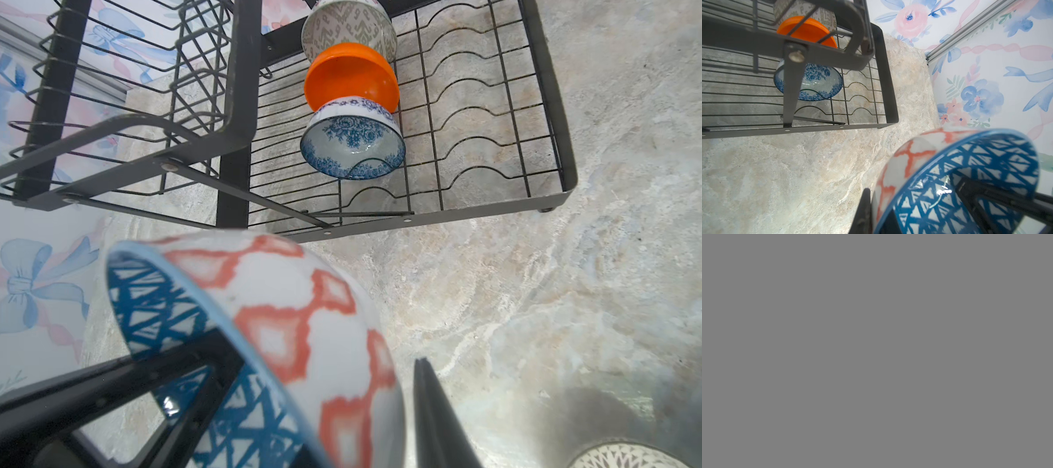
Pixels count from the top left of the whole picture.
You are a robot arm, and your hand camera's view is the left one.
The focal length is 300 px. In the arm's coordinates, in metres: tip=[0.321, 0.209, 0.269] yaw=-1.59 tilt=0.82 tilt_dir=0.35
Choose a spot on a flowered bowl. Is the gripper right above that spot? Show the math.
Flowered bowl: at (352, 141)
Going straight down, the gripper lands at: (381, 376)
Error right in the image: about -0.123 m
Error up in the image: about 0.204 m
Image right, in the arm's axes = (cos(yaw), sin(yaw)) = (cos(-1.59), sin(-1.59)) = (-0.019, -1.000)
Image up, in the arm's axes = (-sin(yaw), cos(yaw)) = (1.000, -0.019)
Move = error right * image right + error up * image up = -0.123 * (-0.019, -1.000) + 0.204 * (1.000, -0.019) = (0.206, 0.119) m
New position = tip + move = (0.321, 0.209) + (0.206, 0.119) = (0.527, 0.328) m
Length of the move = sqrt(0.206^2 + 0.119^2) = 0.238 m
Lined up (within 0.02 m)? 0.238 >= 0.02, so no
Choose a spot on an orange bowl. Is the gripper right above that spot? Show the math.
Orange bowl: at (352, 73)
Going straight down, the gripper lands at: (381, 376)
Error right in the image: about -0.095 m
Error up in the image: about 0.248 m
Image right, in the arm's axes = (cos(yaw), sin(yaw)) = (cos(-1.59), sin(-1.59)) = (-0.019, -1.000)
Image up, in the arm's axes = (-sin(yaw), cos(yaw)) = (1.000, -0.019)
Move = error right * image right + error up * image up = -0.095 * (-0.019, -1.000) + 0.248 * (1.000, -0.019) = (0.250, 0.090) m
New position = tip + move = (0.321, 0.209) + (0.250, 0.090) = (0.571, 0.299) m
Length of the move = sqrt(0.250^2 + 0.090^2) = 0.266 m
Lined up (within 0.02 m)? 0.266 >= 0.02, so no
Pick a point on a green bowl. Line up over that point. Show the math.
Green bowl: at (347, 22)
Going straight down, the gripper lands at: (381, 376)
Error right in the image: about -0.093 m
Error up in the image: about 0.298 m
Image right, in the arm's axes = (cos(yaw), sin(yaw)) = (cos(-1.59), sin(-1.59)) = (-0.019, -1.000)
Image up, in the arm's axes = (-sin(yaw), cos(yaw)) = (1.000, -0.019)
Move = error right * image right + error up * image up = -0.093 * (-0.019, -1.000) + 0.298 * (1.000, -0.019) = (0.300, 0.087) m
New position = tip + move = (0.321, 0.209) + (0.300, 0.087) = (0.621, 0.296) m
Length of the move = sqrt(0.300^2 + 0.087^2) = 0.312 m
Lined up before the move (within 0.02 m)? 0.312 >= 0.02, so no
